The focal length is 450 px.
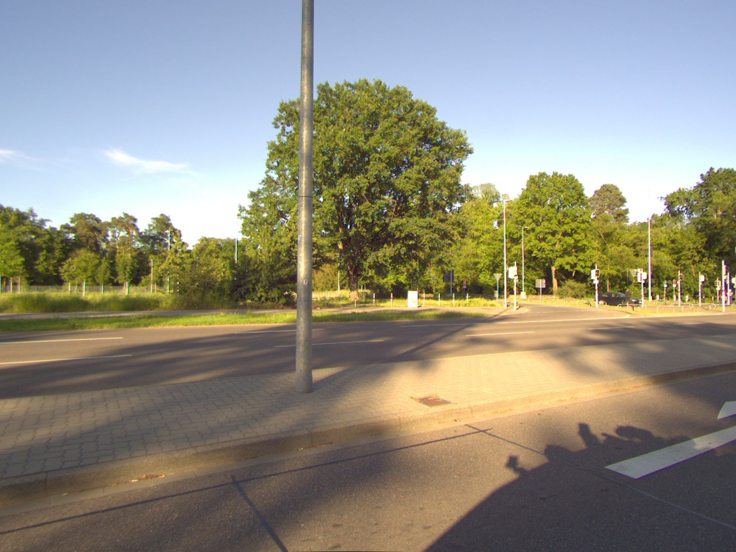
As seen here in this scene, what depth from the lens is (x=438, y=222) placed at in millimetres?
38050

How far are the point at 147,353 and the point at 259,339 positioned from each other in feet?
9.55

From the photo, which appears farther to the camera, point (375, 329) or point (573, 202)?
point (573, 202)

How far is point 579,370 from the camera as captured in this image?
23.3 ft

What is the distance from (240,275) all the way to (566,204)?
208 feet

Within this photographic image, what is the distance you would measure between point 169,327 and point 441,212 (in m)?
29.7

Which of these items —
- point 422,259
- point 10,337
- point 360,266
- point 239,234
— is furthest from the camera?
point 422,259

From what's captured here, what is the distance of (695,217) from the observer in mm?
78579

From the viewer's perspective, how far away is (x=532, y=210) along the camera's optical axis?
76.9m

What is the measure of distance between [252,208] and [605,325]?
30066mm

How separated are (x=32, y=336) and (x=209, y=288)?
603 inches

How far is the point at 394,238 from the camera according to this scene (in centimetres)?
4491

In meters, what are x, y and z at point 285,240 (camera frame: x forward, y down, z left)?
(26.92, -2.01, 4.95)

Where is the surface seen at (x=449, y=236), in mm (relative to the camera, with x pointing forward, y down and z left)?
(40190, -3354, -7128)

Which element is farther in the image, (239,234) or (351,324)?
(239,234)

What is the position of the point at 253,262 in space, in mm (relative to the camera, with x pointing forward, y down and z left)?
(26300, -726, 6754)

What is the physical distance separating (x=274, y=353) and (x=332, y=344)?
1.71 m

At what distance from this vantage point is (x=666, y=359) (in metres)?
8.39

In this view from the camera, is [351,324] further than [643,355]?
Yes

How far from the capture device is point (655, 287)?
77.3m

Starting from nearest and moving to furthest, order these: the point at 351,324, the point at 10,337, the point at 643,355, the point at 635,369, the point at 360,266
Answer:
the point at 635,369 < the point at 643,355 < the point at 10,337 < the point at 351,324 < the point at 360,266

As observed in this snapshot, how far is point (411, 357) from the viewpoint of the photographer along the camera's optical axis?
26.4ft

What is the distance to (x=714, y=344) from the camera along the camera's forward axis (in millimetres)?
10420
